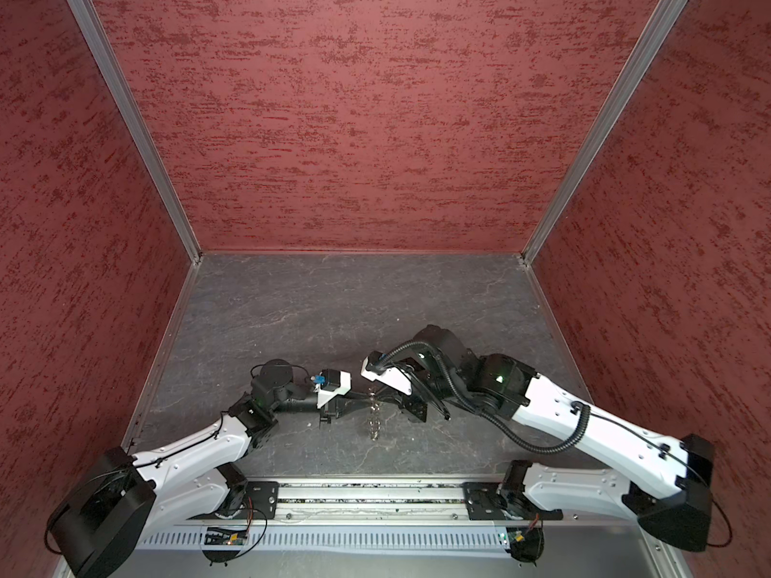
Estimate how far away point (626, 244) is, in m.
0.85
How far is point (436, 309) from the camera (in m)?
1.10
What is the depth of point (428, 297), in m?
1.12
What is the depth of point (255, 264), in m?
1.21
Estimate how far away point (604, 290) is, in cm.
92.3
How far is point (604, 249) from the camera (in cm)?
92.1
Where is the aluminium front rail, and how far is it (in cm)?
(448, 498), 76.7 cm
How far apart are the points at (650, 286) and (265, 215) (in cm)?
104.3
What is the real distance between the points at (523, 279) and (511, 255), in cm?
10.2
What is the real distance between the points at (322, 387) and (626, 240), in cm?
81.4
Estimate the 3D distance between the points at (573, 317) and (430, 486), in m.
0.66
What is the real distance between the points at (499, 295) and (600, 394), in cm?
37.7
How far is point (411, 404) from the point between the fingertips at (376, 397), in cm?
10.5
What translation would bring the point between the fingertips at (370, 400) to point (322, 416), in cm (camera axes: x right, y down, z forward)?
-9.1, 1.3, -5.6
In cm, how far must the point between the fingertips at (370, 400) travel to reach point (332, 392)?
11.5
